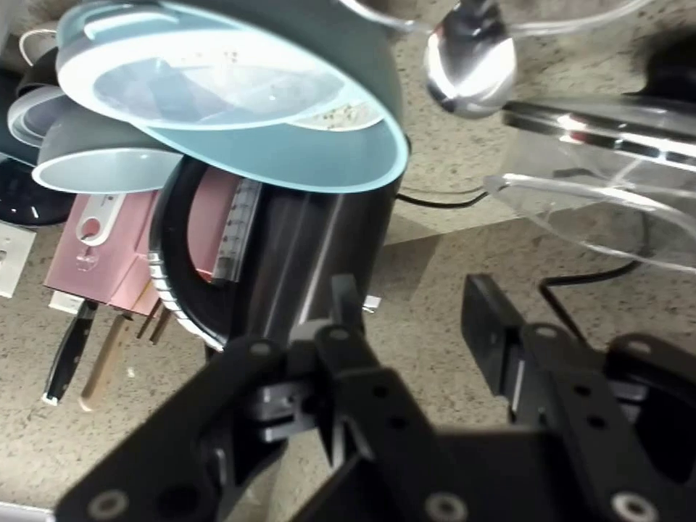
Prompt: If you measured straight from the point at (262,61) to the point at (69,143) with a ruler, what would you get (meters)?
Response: Just about 0.177 m.

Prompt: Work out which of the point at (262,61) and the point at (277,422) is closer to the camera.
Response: That would be the point at (277,422).

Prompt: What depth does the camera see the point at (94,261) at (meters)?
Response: Its depth is about 0.560 m.

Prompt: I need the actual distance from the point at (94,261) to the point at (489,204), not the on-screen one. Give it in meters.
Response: That's roughly 0.445 m.

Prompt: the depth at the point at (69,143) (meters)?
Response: Somewhere near 0.426 m.

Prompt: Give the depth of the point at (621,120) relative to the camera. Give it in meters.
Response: Looks like 0.252 m.

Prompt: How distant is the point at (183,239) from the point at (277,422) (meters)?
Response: Just about 0.328 m.

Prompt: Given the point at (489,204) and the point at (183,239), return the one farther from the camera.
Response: It would be the point at (489,204).

